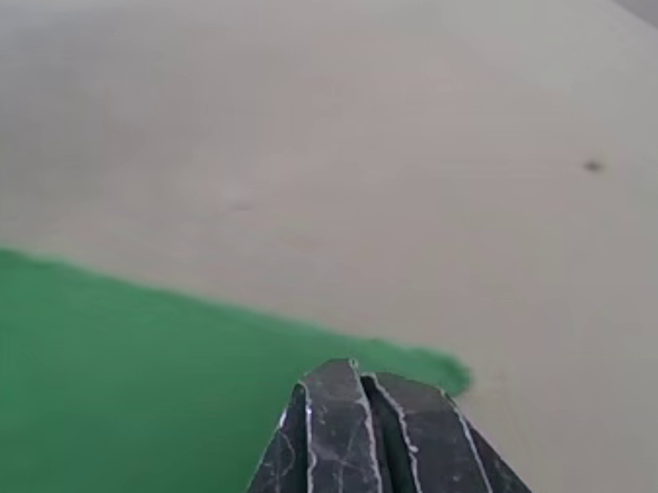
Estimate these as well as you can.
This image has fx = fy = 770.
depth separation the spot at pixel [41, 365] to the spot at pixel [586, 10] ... 0.100 meters
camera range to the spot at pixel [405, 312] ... 0.122 meters
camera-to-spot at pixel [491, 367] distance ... 0.118 meters
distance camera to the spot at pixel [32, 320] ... 0.107 meters
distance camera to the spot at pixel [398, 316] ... 0.121 meters
